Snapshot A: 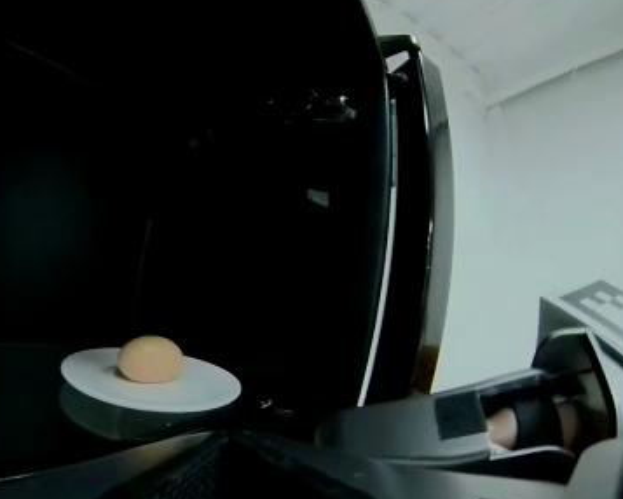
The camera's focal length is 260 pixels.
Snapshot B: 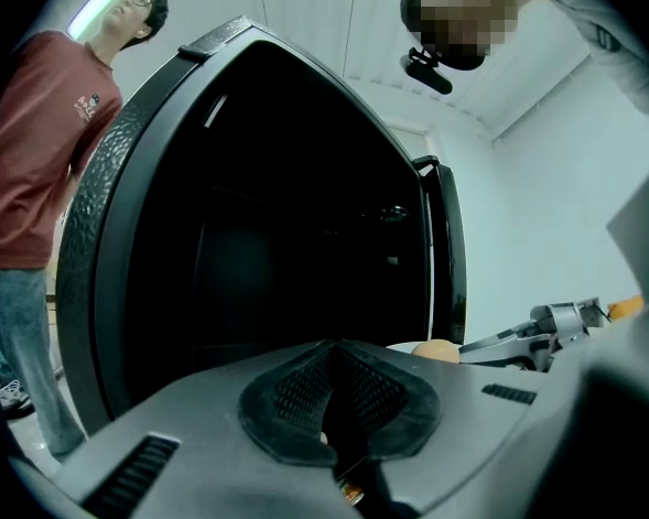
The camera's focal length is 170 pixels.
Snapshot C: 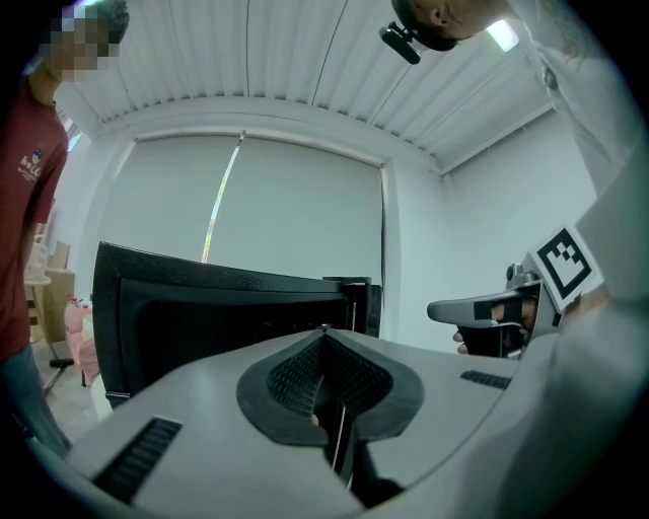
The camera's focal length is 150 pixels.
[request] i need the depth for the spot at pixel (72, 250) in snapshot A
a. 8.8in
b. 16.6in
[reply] a
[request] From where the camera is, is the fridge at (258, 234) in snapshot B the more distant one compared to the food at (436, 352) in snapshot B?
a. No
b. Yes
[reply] b
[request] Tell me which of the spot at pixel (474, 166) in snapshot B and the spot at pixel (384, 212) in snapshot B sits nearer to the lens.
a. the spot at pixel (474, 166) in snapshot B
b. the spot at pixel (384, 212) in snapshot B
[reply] b
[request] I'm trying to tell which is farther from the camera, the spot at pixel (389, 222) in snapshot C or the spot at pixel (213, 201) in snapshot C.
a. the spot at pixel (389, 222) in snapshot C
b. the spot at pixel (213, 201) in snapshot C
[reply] a
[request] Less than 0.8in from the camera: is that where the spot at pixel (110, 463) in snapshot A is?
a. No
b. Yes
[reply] a
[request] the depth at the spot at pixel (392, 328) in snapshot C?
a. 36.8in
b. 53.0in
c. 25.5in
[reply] b
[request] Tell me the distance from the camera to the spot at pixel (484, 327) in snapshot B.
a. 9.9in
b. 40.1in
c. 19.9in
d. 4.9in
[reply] b
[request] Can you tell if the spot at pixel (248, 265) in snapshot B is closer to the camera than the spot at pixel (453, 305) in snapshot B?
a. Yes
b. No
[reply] b
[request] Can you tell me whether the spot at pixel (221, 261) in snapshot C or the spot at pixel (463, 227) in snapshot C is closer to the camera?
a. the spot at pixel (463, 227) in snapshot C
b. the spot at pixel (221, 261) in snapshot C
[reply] b
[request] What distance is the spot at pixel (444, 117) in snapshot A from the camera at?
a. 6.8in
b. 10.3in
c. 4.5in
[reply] b
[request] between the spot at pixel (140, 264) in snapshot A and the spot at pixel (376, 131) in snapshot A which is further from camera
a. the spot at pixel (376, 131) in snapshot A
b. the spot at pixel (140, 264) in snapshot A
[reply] b
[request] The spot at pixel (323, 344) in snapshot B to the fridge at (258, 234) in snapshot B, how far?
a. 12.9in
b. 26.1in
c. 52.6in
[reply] a
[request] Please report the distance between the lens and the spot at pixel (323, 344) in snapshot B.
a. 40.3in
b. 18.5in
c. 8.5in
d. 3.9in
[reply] d
